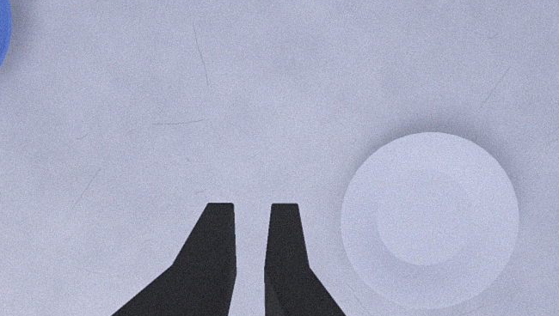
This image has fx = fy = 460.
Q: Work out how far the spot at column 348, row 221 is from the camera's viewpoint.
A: approximately 409 millimeters
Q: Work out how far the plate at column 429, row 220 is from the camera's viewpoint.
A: approximately 420 millimeters
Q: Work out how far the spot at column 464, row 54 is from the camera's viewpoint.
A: approximately 410 millimeters
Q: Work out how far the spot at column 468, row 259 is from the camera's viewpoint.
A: approximately 418 millimeters
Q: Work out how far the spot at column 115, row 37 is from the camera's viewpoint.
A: approximately 416 millimeters
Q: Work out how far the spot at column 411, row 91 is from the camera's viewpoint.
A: approximately 414 millimeters
